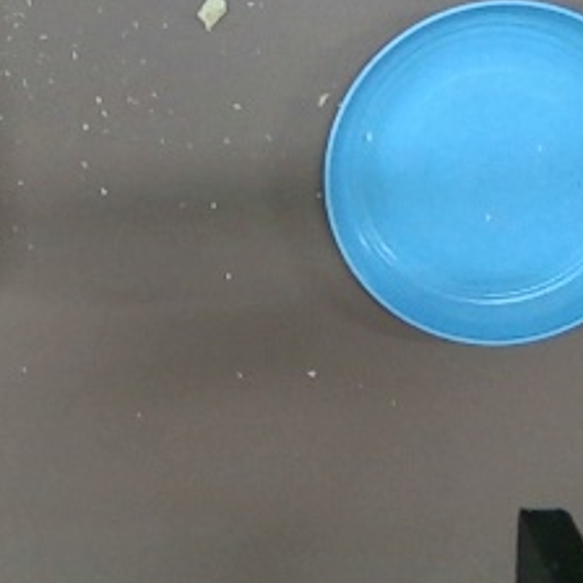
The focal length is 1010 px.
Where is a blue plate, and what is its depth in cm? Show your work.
Position in the image: (501, 157)
Edges: (502, 1), (502, 344)
Apparent size = 344 − 1 = 343 px
Real size ≈ 19.9 cm
Depth = focal length × real size ÷ apparent size = 1010 × 19.9 ÷ 343 = 58.6 cm
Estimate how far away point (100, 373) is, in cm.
61.9
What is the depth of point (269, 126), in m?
0.588
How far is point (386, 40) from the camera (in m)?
0.577
